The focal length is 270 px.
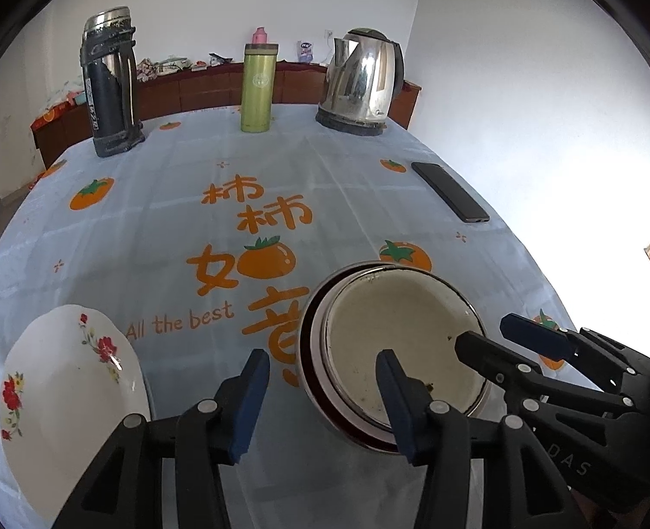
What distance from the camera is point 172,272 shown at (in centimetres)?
22.1

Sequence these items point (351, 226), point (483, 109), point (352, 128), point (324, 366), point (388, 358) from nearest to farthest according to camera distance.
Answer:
point (388, 358) < point (324, 366) < point (351, 226) < point (352, 128) < point (483, 109)

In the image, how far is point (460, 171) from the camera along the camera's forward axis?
68.69 inches

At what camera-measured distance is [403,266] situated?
176mm

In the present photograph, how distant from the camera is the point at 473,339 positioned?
0.122 metres

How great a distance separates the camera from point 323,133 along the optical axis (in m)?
0.493

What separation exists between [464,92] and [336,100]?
5.630 feet

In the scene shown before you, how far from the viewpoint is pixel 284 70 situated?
1.656 meters

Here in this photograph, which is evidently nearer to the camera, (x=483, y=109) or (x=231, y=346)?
(x=231, y=346)

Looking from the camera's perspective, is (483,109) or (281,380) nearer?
(281,380)

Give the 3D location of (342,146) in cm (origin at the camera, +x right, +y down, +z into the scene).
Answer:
(3.3, -21.9, 45.8)

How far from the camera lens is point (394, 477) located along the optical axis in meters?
0.136

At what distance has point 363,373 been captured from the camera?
0.451 feet

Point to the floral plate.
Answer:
(69, 404)

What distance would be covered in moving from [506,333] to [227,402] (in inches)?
7.03

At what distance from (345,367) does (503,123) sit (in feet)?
6.161

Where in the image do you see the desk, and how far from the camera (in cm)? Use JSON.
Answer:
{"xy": [180, 214], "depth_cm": 27.6}

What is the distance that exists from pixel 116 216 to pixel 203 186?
0.128 m

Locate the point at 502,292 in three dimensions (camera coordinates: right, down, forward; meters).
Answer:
(0.221, 0.030, 0.274)
